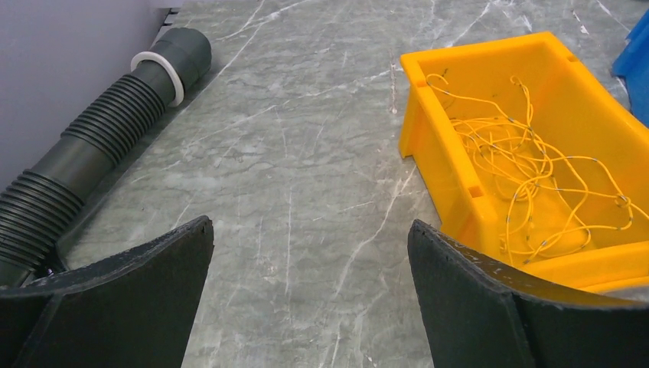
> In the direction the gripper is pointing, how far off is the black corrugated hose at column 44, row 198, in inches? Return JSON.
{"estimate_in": 2.3}
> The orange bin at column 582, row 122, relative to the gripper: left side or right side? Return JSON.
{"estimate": "right"}
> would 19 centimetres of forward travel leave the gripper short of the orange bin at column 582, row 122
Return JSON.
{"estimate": false}
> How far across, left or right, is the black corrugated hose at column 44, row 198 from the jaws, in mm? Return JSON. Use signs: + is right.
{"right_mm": -195}
